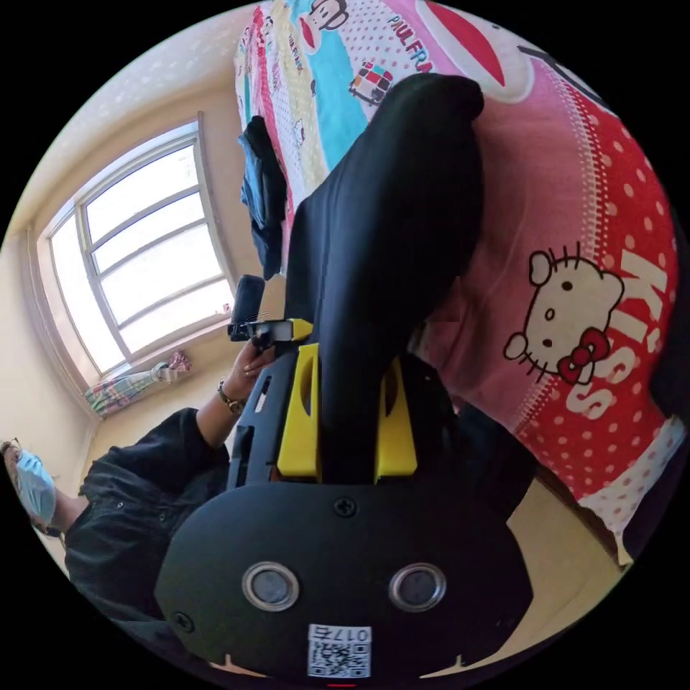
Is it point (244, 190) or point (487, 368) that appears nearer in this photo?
point (487, 368)

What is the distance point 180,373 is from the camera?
1.474 metres

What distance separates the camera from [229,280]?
4.975 ft

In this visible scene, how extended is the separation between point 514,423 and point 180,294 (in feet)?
7.076

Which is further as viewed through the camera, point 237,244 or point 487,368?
point 237,244

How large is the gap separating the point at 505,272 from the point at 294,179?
1.594 feet

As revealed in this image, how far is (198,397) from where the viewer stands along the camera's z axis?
1.410m

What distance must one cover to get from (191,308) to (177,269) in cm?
39.0

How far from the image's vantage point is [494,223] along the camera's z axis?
93 millimetres

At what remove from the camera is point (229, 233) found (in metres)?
1.233

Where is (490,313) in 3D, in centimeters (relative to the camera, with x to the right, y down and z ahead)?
(10.6, -2.9, 12.2)

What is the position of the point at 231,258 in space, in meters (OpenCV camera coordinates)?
(-0.902, -0.746, 1.340)

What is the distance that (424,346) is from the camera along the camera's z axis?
7.86 inches

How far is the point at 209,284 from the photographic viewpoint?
1511mm

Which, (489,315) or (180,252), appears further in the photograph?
(180,252)

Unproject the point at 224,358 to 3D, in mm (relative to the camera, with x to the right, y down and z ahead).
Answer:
(-1143, 53, 1709)

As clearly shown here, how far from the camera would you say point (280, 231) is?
64.8 centimetres

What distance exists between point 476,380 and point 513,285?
8.7 cm

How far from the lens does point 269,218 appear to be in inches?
22.19

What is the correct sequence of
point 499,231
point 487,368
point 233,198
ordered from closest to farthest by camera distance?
1. point 499,231
2. point 487,368
3. point 233,198

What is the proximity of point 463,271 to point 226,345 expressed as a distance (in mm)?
1947

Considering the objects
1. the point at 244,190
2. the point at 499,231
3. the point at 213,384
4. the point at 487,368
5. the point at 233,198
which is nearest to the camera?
the point at 499,231
